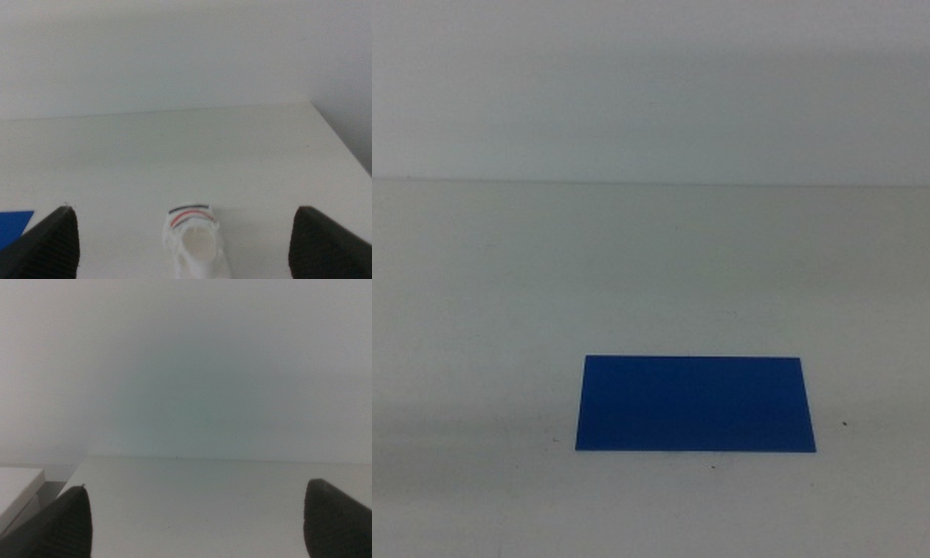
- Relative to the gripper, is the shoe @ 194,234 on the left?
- Nope
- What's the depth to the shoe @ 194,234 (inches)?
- 11.9 in
